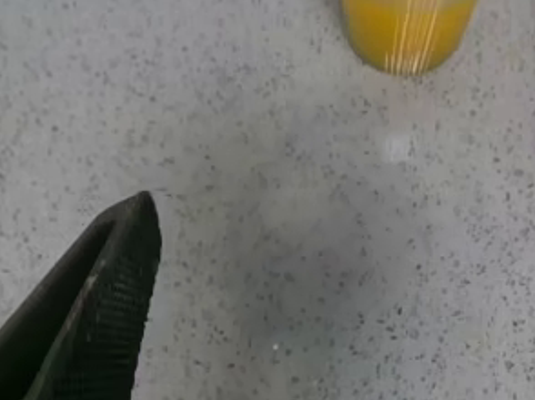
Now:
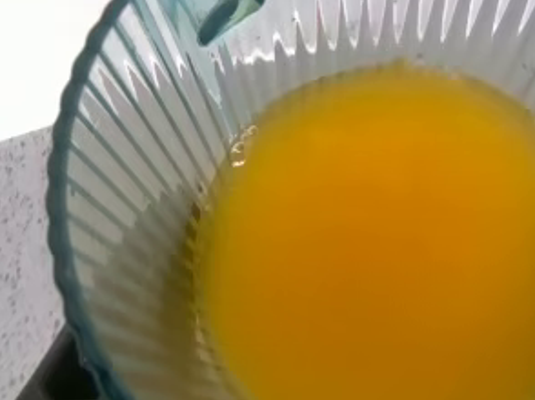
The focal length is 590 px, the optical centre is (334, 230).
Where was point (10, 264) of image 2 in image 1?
out of view
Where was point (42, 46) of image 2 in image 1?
out of view
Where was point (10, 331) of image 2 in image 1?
out of view
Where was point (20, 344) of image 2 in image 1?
out of view
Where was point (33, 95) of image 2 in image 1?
out of view
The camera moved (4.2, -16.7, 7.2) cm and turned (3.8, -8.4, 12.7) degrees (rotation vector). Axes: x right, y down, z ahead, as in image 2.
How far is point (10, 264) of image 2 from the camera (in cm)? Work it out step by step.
In image 1: out of view, so can't triangulate
Estimated depth ≈ 35.0 cm
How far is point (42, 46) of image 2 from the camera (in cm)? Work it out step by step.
In image 1: out of view, so can't triangulate
Estimated depth ≈ 36.0 cm
